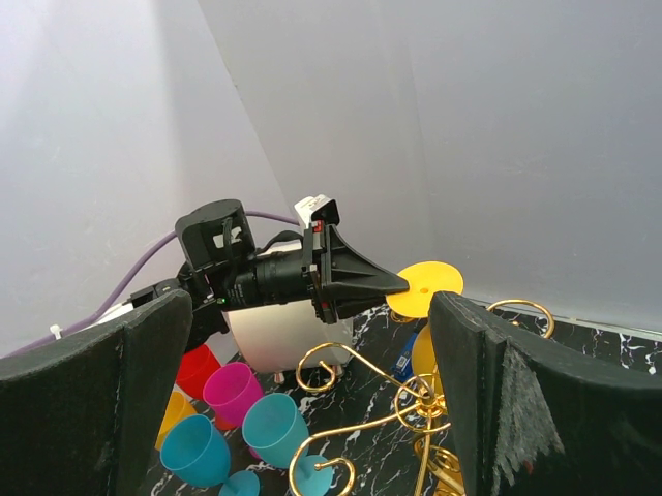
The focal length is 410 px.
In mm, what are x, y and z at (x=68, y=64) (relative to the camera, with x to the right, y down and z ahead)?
(-429, -306, 656)

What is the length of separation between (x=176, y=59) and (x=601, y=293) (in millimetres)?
897

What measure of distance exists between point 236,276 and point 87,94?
0.497 m

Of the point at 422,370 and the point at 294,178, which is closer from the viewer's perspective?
the point at 422,370

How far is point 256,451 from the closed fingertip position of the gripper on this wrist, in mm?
471

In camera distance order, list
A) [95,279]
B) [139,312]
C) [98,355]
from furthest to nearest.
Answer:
1. [95,279]
2. [139,312]
3. [98,355]

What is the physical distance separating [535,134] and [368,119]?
11.69 inches

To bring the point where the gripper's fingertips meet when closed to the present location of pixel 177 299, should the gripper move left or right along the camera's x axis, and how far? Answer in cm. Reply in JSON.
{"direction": "left", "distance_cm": 4.3}

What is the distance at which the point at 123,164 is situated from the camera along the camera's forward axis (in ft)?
2.435

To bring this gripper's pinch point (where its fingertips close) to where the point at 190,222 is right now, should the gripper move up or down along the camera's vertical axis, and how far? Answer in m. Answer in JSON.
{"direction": "up", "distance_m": 0.045}

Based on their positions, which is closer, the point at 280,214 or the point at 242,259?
the point at 242,259

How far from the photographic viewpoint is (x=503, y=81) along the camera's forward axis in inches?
23.38

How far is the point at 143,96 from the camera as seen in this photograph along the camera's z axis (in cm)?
75.3

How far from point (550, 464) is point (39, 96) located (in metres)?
0.803

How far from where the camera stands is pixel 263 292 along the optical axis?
432 millimetres

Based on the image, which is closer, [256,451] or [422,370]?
[422,370]

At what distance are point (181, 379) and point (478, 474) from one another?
675mm

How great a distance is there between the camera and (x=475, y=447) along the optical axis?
10.6cm

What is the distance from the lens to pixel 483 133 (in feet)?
2.155

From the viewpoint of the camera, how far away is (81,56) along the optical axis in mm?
668

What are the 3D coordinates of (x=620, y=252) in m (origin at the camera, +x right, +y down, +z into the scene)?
(0.455, 0.001, 0.636)

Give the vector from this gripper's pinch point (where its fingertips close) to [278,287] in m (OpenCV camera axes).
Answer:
(-0.047, 0.021, 0.278)

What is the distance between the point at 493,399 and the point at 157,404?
9.2 cm

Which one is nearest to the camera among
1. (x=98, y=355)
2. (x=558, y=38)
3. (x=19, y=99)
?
(x=98, y=355)

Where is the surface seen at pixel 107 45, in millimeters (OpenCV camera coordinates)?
(-389, -356, 696)

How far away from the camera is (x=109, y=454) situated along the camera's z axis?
3.57 inches

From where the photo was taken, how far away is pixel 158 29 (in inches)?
29.79
